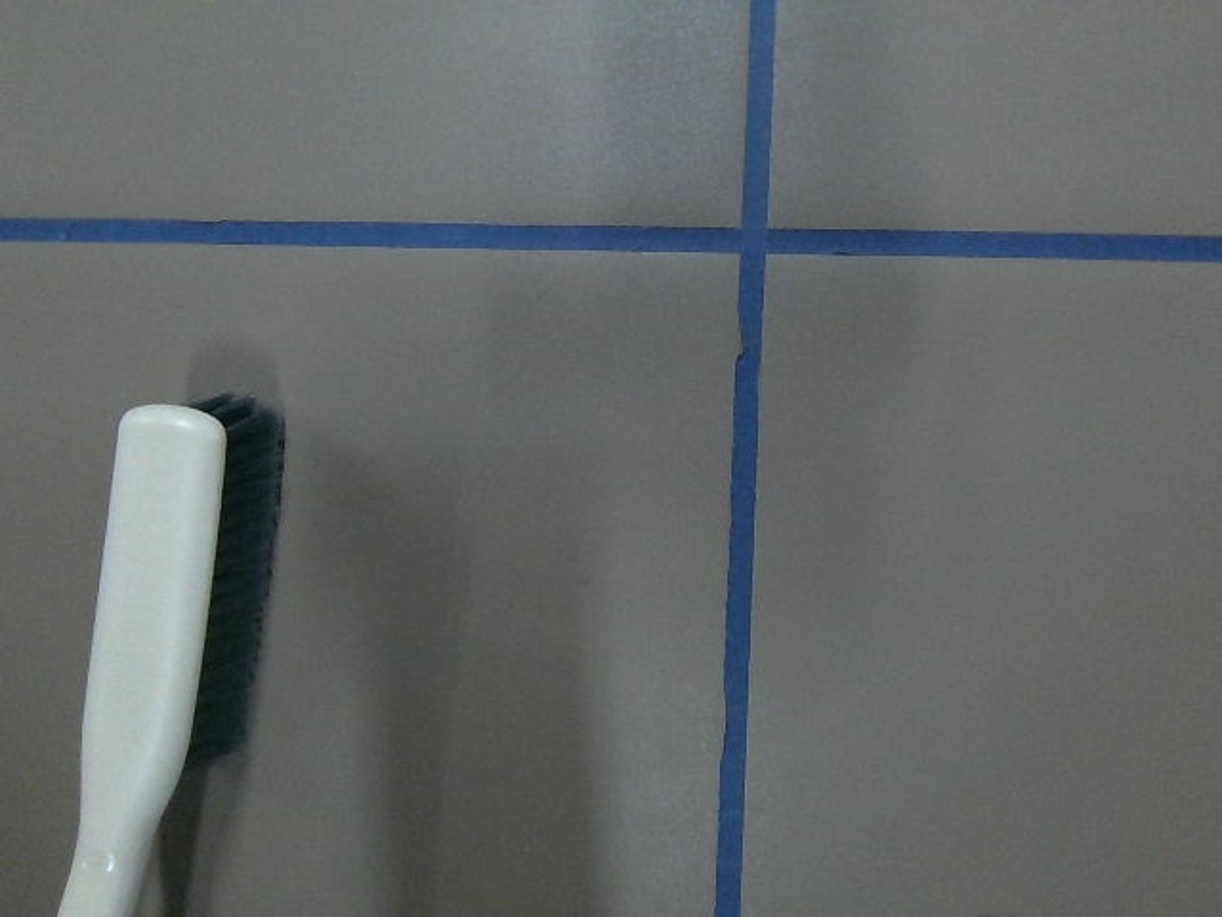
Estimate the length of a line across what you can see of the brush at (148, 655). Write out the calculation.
Actual size ≈ 6.5 cm
Edges: (93, 648), (252, 668)
Apparent size = sqrt((252 - 93)^2 + (668 - 648)^2) = 160 px
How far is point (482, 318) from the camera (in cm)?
35.9
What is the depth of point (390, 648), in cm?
36.3
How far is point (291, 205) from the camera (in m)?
0.365
